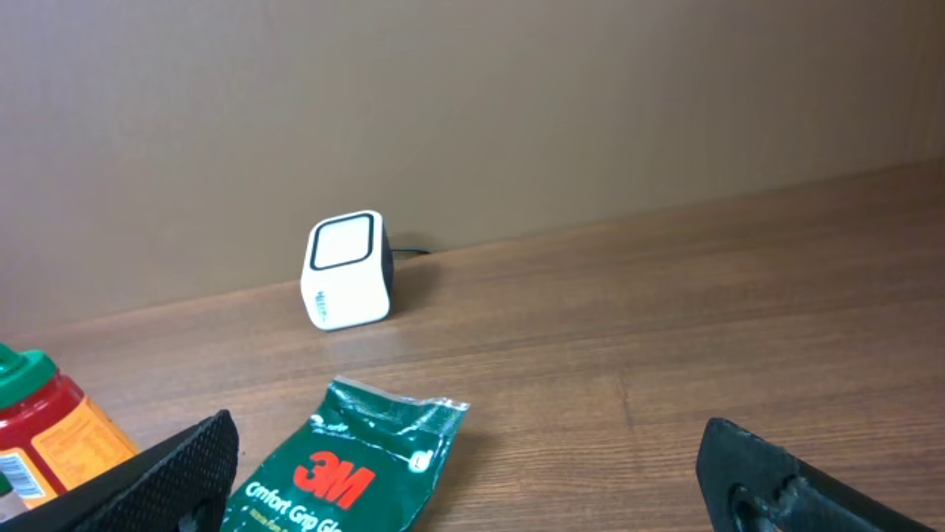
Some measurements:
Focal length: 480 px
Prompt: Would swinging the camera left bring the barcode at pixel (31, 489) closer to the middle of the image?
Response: yes

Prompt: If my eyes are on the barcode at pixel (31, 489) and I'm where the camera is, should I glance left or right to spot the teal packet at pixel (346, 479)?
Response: right

